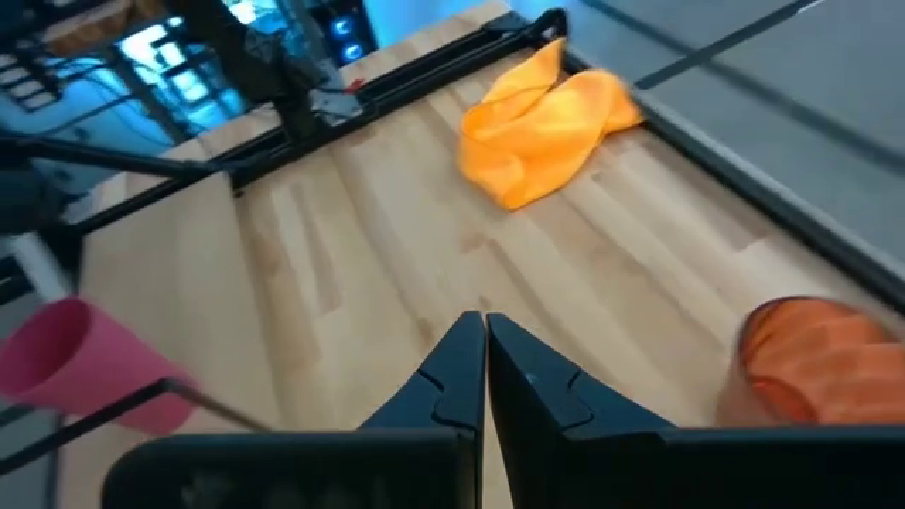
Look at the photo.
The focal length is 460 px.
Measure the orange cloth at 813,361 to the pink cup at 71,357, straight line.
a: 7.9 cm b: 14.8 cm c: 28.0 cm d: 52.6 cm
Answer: d
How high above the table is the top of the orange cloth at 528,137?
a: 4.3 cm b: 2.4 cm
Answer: a
